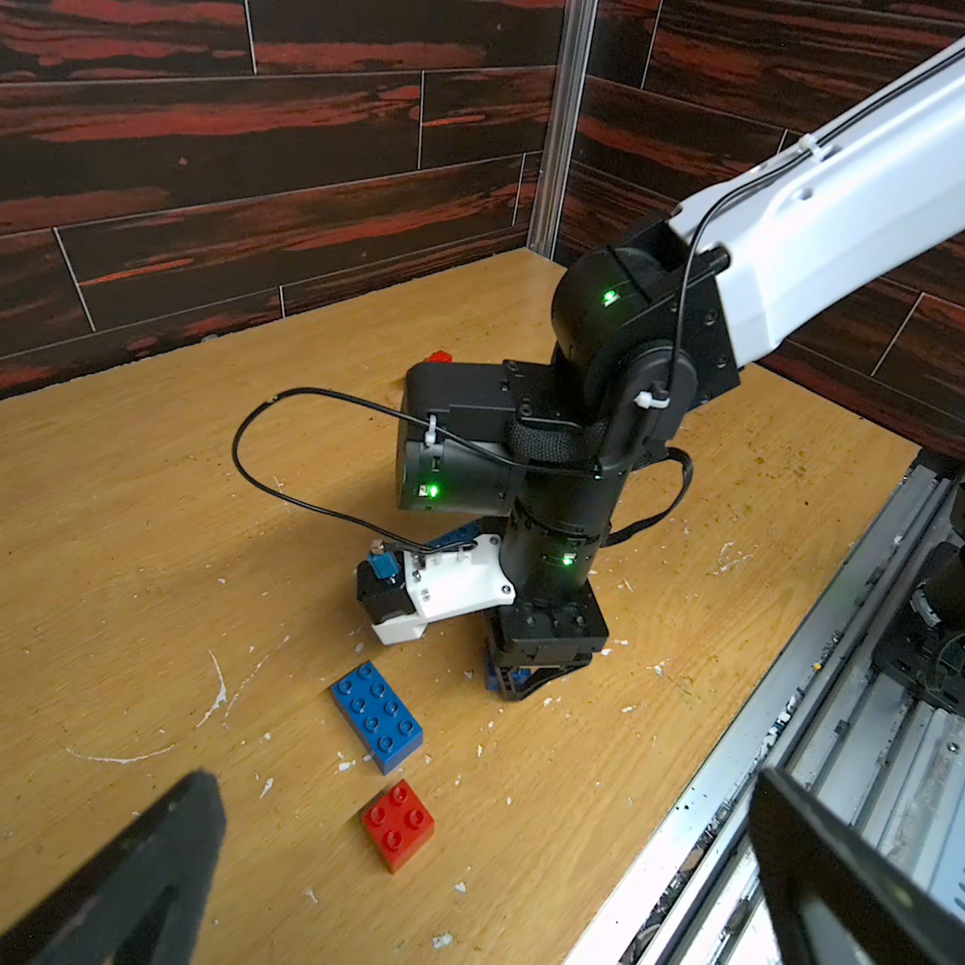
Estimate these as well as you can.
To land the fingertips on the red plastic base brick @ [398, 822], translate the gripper 1.8 inches left, 8.7 inches down and 5.5 inches forward.
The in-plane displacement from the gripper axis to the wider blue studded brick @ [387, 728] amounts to 2.2 inches left and 8.1 inches down.
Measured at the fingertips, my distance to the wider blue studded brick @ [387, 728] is 11.2 inches.
